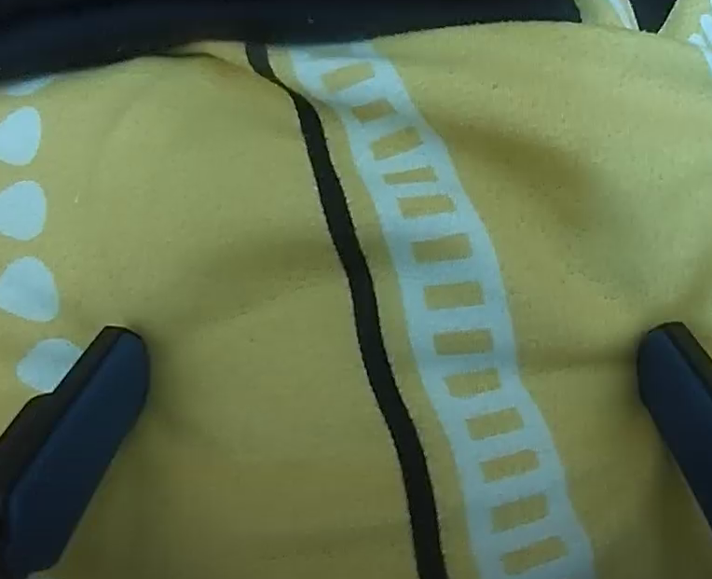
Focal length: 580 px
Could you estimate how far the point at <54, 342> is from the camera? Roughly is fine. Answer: About 11 cm.
